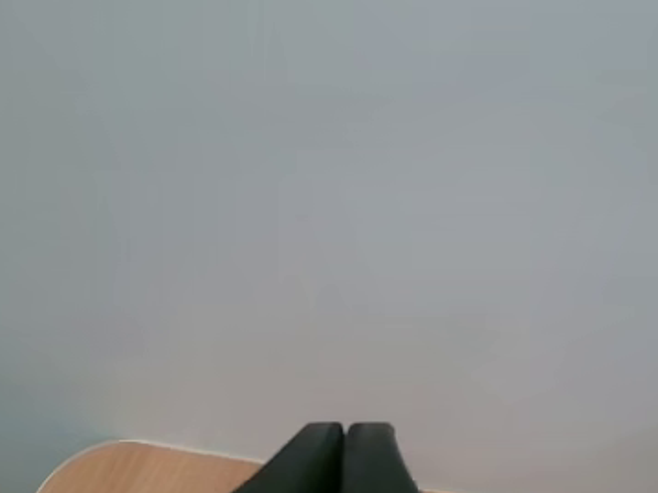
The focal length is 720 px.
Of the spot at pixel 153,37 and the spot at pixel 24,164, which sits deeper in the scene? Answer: the spot at pixel 24,164
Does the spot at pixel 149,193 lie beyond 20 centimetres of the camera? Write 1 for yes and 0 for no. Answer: 1
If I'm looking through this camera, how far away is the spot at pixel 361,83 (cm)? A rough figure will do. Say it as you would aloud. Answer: twenty-six centimetres
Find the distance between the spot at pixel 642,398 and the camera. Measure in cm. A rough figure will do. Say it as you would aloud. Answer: thirty-four centimetres
